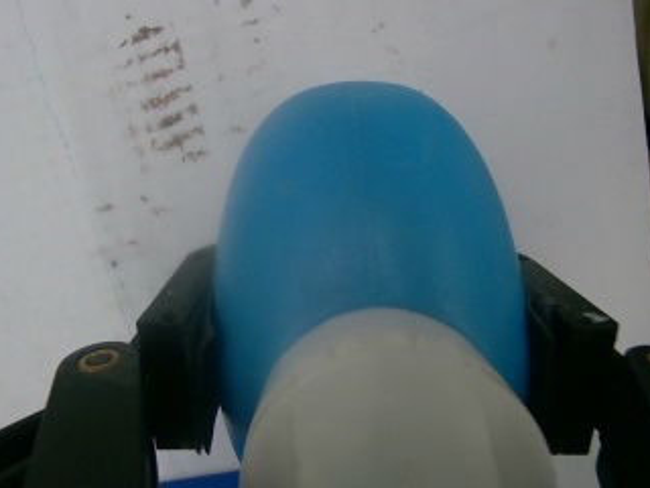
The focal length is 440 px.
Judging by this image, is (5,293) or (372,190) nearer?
(372,190)

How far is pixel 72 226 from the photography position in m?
0.24

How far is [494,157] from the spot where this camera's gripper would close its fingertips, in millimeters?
153

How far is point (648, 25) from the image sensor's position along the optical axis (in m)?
0.34

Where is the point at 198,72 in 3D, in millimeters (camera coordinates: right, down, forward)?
(-66, -89, 225)

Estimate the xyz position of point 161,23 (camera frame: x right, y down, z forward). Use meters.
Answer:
(-0.084, -0.113, 0.221)

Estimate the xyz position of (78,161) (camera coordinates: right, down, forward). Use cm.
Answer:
(-13.5, -4.5, 23.5)

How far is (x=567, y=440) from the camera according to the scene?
79mm

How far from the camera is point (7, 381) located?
0.854 feet

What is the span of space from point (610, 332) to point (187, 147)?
21.0 cm

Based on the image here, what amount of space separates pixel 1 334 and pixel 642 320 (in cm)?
37.0

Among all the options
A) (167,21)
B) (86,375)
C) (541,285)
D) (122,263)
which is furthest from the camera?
(122,263)

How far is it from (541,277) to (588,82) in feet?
0.60

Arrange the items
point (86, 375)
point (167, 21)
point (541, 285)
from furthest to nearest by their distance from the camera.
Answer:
point (167, 21) > point (541, 285) > point (86, 375)

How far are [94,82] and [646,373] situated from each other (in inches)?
10.08

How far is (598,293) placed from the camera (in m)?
0.24

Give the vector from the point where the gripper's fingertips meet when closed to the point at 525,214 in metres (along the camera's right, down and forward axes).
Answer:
(0.100, -0.022, 0.125)

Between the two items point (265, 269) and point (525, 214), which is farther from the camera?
point (525, 214)

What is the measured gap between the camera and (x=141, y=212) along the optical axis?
24.0 centimetres

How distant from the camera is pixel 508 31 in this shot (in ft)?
0.72

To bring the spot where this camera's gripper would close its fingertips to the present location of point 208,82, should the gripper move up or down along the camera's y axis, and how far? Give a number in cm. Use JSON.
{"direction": "up", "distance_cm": 9.1}

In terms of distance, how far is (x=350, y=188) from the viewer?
0.08 meters

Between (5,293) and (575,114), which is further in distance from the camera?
(5,293)

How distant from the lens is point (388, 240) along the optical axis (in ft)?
0.25

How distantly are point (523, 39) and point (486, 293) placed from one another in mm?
192

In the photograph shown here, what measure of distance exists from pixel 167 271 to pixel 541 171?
20.9 centimetres

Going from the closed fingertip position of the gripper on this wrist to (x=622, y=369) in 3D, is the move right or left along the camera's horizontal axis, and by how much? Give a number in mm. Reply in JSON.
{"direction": "right", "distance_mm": 40}
